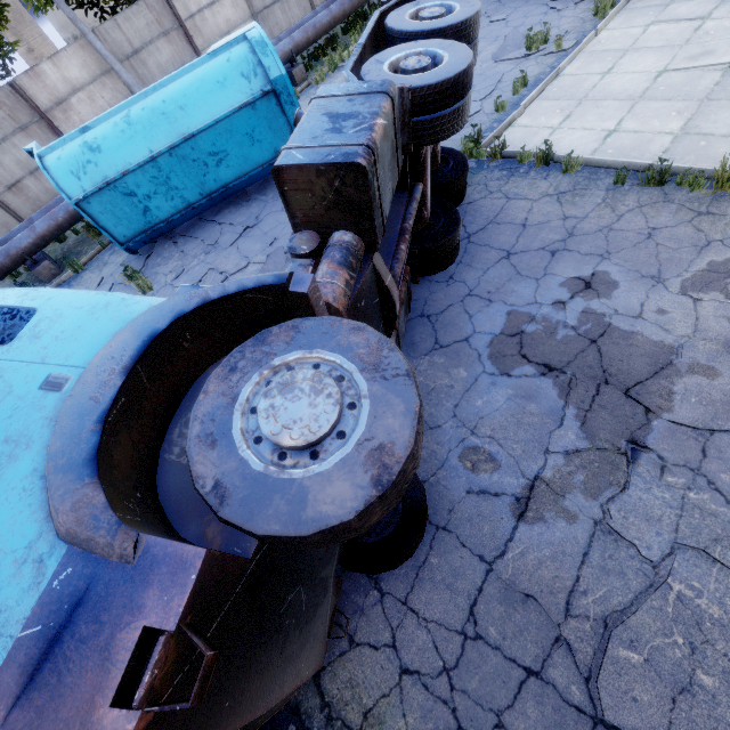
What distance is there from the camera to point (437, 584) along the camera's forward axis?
144 inches

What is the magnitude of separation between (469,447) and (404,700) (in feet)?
8.01

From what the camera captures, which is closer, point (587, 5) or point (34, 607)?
point (34, 607)

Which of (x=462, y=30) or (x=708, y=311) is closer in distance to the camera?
(x=708, y=311)

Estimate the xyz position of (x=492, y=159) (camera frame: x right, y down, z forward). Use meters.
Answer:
(2.51, -4.07, 7.21)

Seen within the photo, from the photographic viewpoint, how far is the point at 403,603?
3.66 meters

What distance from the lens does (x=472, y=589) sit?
3543 millimetres

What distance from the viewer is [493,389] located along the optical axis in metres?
4.60

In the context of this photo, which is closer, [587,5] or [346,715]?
[346,715]

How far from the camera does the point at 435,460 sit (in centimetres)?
435

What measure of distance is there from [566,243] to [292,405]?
17.6 ft

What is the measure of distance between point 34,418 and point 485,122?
31.1ft

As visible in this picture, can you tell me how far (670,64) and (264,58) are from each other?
8099 millimetres

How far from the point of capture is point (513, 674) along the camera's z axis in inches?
123

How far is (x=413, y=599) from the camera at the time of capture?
3.65 meters

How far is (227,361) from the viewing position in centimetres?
217

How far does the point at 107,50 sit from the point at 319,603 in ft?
54.6

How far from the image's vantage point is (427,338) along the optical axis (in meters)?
5.38

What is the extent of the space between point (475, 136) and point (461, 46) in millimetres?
4265

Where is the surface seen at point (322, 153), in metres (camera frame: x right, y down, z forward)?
(-0.34, -1.67, 2.87)

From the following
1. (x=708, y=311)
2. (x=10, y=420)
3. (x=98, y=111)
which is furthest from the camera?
(x=98, y=111)

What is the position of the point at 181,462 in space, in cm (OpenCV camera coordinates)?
(-115, 61, 229)

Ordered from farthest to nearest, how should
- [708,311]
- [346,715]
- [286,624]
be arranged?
[708,311] → [346,715] → [286,624]
